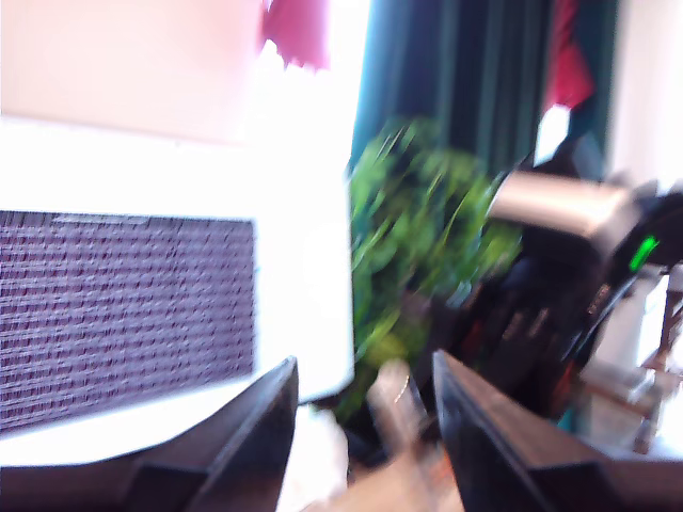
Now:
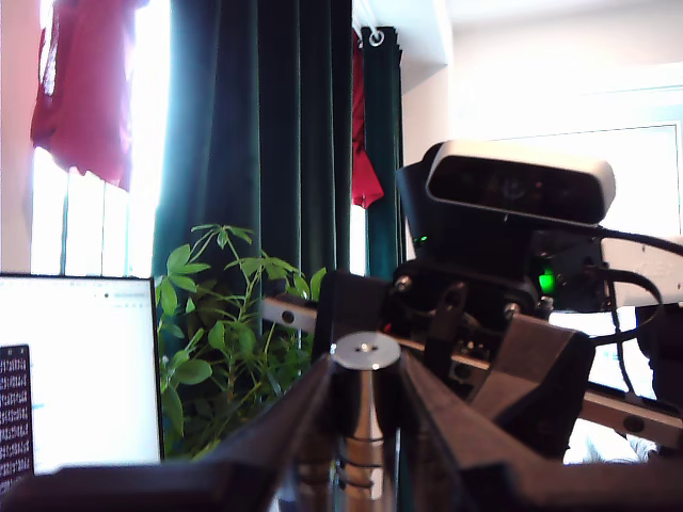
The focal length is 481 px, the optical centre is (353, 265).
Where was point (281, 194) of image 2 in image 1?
[471, 92]
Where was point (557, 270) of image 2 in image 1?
moved
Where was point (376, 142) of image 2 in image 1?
[590, 30]
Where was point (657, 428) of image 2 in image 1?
moved
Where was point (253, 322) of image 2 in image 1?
[435, 215]
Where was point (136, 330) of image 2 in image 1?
[335, 209]
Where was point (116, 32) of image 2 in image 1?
out of view
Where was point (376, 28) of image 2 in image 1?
out of view
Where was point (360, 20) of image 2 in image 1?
out of view
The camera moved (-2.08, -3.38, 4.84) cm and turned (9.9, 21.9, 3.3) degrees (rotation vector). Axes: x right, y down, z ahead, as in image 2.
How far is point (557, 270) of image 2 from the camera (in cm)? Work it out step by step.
Same point in image 1: it moved, so can't triangulate
Estimated depth: about 28.0 cm
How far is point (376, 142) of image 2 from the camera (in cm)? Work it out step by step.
Same point in image 1: (590, 30)
Lens distortion: small
With the camera's turn undone = (590, 30) rotated by (-9.9, -21.9, -3.3) degrees = (372, 137)
Shift in y = 137 - 142 = -5 px, too small to triangulate
Estimated depth: about 218.1 cm
